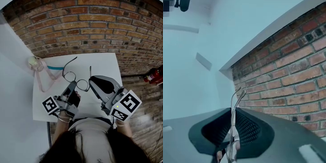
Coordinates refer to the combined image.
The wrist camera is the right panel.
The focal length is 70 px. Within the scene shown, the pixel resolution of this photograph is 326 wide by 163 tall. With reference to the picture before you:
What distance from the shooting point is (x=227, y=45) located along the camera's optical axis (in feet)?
1.647

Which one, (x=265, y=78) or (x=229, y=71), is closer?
(x=265, y=78)

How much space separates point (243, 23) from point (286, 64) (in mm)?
384

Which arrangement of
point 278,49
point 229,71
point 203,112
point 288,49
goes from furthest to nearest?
point 229,71, point 203,112, point 278,49, point 288,49

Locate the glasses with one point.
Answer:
(233, 116)

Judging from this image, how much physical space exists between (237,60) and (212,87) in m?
0.399

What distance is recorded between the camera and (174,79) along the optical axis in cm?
44.8

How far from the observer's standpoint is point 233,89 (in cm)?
73.1

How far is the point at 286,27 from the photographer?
0.326m

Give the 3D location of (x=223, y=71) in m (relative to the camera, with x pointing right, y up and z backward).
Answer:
(-0.234, 0.112, -0.704)

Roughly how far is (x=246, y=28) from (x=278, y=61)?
0.936 ft

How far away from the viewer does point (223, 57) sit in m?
0.561

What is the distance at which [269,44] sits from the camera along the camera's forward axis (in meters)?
0.426

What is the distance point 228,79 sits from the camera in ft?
2.383

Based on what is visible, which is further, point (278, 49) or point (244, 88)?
point (244, 88)

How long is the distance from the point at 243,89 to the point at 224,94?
0.652 ft

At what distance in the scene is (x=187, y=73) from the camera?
53.9 centimetres

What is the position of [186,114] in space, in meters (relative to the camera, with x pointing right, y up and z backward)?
(-0.526, -0.324, -0.470)
